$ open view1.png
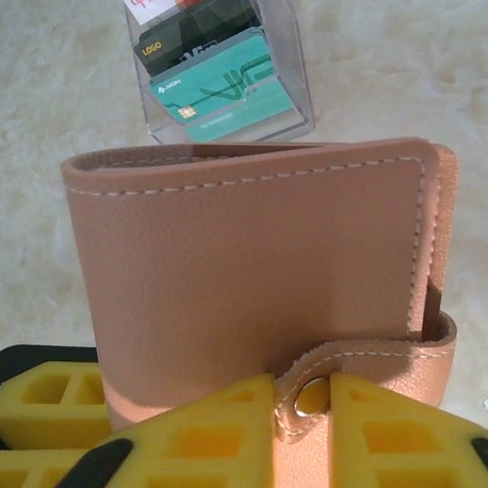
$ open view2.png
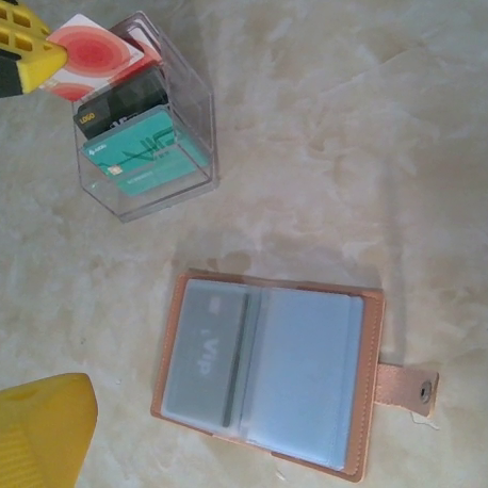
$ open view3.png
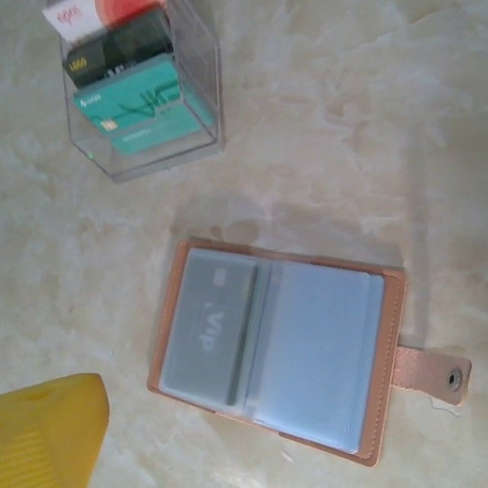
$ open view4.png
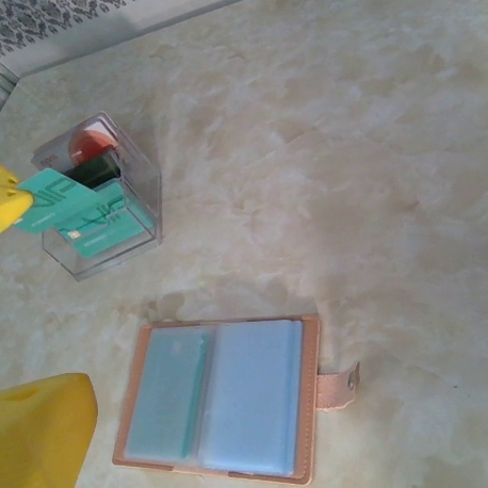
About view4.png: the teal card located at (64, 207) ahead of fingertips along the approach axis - 273 millimeters.
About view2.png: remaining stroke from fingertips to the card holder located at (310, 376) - 119 millimeters.
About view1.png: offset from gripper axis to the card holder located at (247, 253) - Left 10 millimeters; up 36 millimeters.
